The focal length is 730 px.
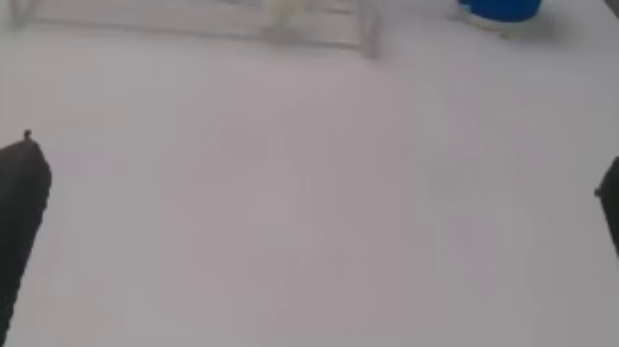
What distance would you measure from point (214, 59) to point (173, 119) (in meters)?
0.071

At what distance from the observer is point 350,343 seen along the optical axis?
0.291 m

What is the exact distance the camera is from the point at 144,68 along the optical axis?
0.439 meters

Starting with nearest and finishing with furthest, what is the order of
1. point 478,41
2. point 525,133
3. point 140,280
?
point 140,280 → point 525,133 → point 478,41

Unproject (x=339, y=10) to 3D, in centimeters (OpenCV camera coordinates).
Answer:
(1.9, -10.9, 49.5)

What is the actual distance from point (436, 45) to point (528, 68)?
0.062m

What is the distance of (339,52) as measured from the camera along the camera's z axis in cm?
48.2

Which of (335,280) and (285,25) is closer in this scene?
(335,280)

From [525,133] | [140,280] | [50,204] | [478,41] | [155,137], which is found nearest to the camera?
[140,280]

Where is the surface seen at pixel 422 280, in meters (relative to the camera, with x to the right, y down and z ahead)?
(0.050, 0.048, 0.324)

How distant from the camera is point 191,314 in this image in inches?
11.50

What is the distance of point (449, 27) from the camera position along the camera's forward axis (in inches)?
20.86

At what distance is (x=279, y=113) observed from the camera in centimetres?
41.8

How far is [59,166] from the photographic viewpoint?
35.7cm

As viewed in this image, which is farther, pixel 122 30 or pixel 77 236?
pixel 122 30

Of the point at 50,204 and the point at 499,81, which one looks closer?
the point at 50,204

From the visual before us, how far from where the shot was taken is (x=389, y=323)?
302 millimetres

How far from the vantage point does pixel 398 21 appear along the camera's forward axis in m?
0.527

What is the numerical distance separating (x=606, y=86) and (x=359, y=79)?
0.535 ft

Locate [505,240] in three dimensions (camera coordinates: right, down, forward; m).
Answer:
(0.093, 0.032, 0.354)

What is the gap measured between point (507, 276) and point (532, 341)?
0.037 metres

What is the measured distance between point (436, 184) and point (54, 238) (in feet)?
0.627
